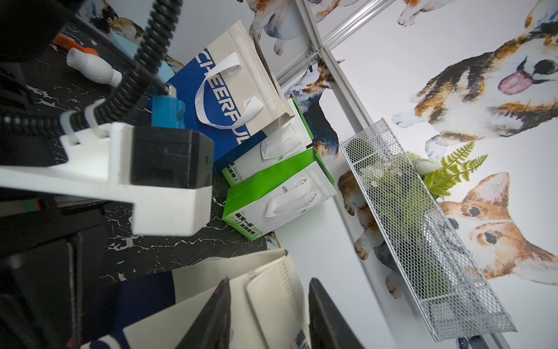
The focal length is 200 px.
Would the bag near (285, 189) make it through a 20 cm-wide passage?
Yes.
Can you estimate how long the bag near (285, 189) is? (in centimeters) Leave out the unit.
26.1
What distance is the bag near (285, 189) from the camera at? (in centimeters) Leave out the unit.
42.7
